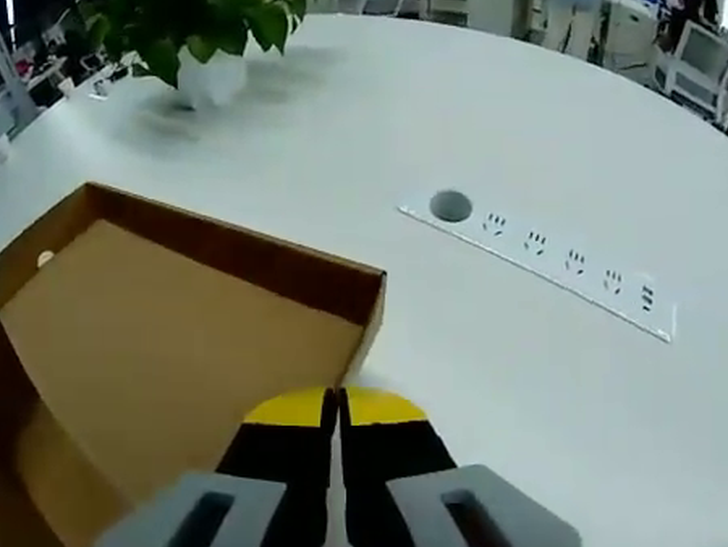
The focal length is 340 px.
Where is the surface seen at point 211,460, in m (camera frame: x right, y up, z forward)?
(-0.071, -0.093, 0.135)

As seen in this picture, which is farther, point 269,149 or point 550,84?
point 550,84

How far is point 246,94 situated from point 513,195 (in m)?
0.452

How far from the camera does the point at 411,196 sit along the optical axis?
319mm

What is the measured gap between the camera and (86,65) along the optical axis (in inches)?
114.12

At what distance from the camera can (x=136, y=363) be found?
0.167 meters

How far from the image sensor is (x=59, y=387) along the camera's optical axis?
145 mm

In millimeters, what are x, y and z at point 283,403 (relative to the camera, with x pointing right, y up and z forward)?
(-24, -41, 99)

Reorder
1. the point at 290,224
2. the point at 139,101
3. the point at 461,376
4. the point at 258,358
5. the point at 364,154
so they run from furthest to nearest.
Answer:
the point at 139,101 > the point at 364,154 > the point at 290,224 > the point at 461,376 > the point at 258,358

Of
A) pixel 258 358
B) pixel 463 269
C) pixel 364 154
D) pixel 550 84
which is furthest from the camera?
pixel 550 84

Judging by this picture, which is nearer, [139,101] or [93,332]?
[93,332]

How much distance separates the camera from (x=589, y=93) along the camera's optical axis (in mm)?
429

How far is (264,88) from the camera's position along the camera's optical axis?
0.498 meters

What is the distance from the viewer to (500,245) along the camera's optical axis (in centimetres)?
27.7

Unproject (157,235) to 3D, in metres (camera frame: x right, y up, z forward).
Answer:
(-0.155, 0.026, 0.223)

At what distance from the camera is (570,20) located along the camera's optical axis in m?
1.483

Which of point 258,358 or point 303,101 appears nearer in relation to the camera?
point 258,358

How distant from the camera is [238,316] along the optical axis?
0.624ft

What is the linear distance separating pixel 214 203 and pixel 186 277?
0.161 meters

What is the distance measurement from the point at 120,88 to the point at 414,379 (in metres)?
1.060

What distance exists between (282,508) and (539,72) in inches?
26.18

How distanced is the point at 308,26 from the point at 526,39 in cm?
264.7

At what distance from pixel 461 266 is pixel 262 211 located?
0.648 feet
